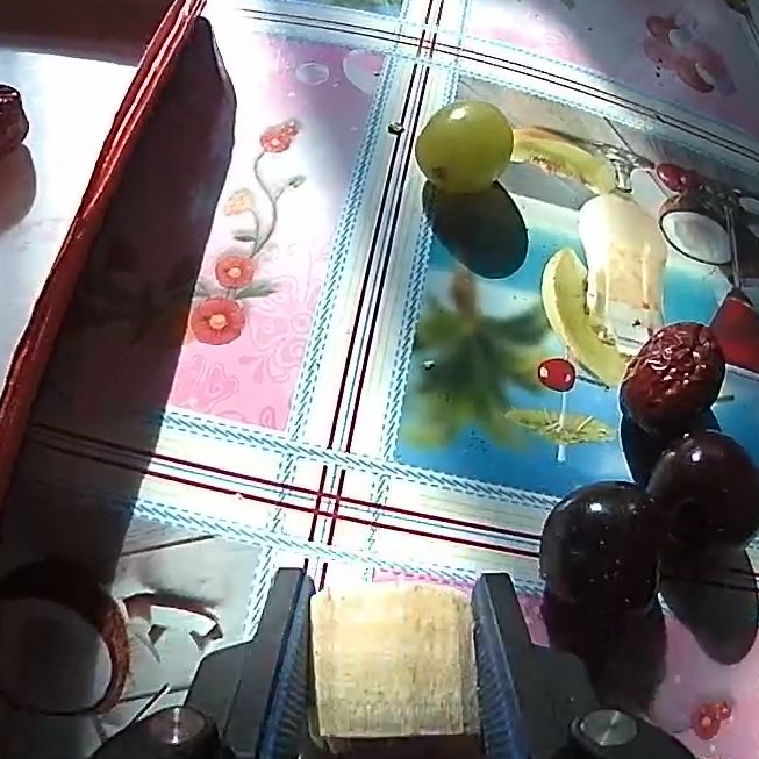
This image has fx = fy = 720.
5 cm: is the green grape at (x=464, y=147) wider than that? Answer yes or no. no
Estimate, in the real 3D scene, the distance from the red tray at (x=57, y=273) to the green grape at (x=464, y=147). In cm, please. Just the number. 10
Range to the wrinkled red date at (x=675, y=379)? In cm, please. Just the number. 15
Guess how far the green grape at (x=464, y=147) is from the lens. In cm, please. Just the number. 17
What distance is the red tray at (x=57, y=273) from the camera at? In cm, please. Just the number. 12
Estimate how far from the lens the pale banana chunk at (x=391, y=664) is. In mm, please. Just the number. 101
